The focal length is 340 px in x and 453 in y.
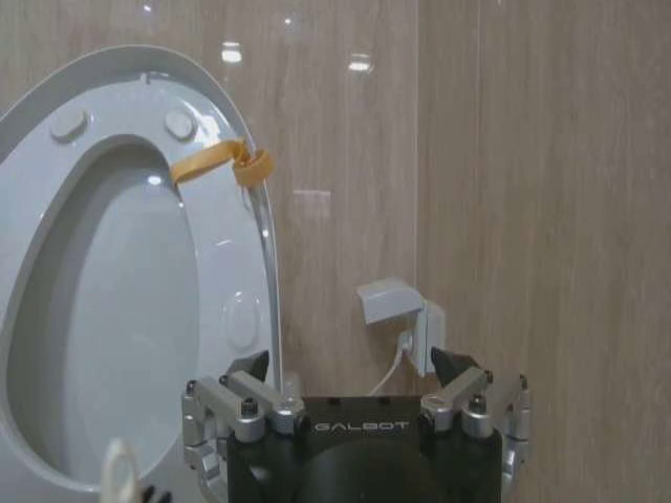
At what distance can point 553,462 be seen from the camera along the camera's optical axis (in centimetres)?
37.1

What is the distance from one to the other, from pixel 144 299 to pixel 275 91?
18.57 inches

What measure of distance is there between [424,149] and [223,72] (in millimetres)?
457

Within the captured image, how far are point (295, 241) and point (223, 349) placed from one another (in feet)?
1.320

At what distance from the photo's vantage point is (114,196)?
435 mm

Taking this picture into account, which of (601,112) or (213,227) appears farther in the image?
(213,227)

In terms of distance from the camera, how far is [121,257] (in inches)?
16.94

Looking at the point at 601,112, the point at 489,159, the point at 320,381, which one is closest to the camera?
the point at 601,112

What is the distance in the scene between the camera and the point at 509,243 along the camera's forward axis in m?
0.445

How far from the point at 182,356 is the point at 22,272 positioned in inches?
7.11

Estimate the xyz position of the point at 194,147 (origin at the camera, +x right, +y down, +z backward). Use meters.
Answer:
(-0.178, -0.100, -0.416)

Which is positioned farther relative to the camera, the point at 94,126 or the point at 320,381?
the point at 320,381

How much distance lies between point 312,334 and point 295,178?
0.869 ft

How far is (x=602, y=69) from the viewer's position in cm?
31.3

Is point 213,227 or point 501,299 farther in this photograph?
point 501,299

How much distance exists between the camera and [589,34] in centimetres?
32.6

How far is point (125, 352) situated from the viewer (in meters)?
0.418

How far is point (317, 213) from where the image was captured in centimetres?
76.6

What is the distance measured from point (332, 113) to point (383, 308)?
361 millimetres

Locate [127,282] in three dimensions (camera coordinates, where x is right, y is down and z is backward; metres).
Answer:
(-0.269, 0.026, -0.428)

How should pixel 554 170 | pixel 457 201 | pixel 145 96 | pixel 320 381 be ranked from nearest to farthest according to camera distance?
pixel 554 170
pixel 145 96
pixel 457 201
pixel 320 381

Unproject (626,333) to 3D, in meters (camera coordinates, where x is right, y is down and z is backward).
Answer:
(0.247, 0.051, -0.289)

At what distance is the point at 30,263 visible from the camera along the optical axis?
37.6cm
